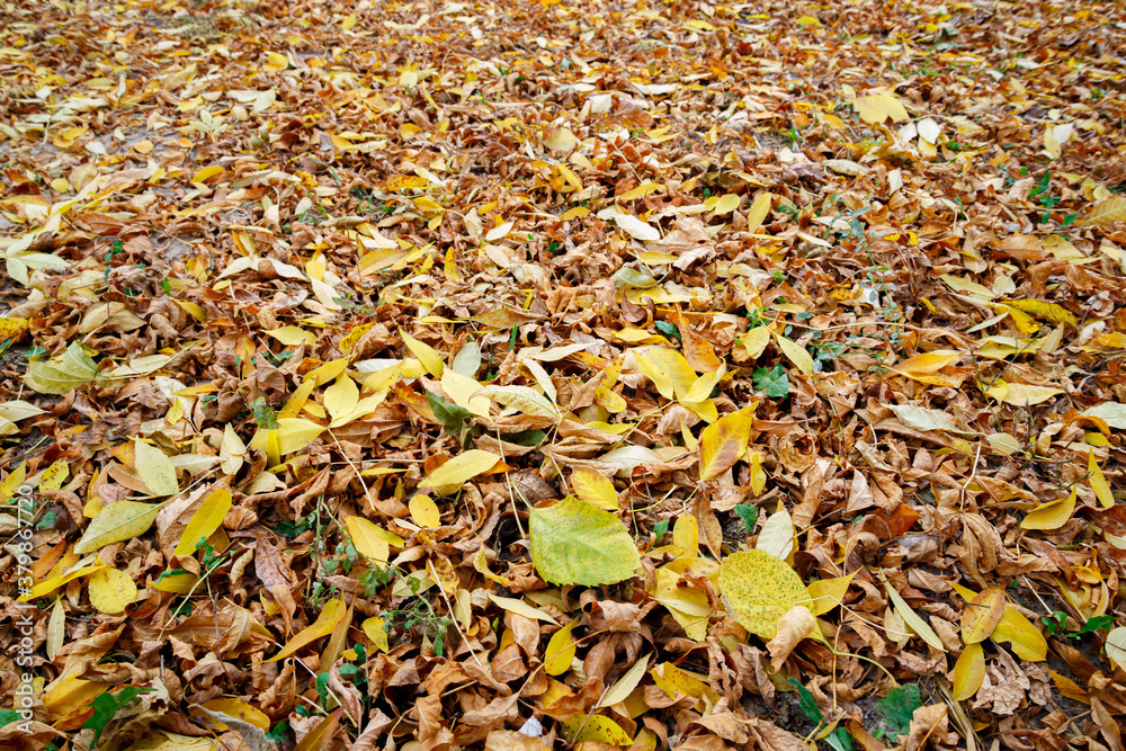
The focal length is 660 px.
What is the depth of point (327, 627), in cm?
47.7
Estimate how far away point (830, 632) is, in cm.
48.1
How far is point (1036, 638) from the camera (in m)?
0.473
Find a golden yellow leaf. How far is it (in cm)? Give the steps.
Position in the image: (759, 590)
Opposite edges: (724, 559), (785, 613)
Size in pixels = sqrt((785 - 724)^2 + (613 - 559)^2) = 81 px
Physical size ≈ 5.8 cm
Distance = focal length * physical size / size in pixels = 660 * 5.8 / 81 = 47.3 cm
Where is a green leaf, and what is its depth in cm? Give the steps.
Position in the image: (581, 544)
Opposite edges: (528, 525), (640, 565)
Size in pixels = sqrt((640 - 528)^2 + (565 - 525)^2) = 119 px
Physical size ≈ 8.7 cm
Distance = focal length * physical size / size in pixels = 660 * 8.7 / 119 = 48.3 cm
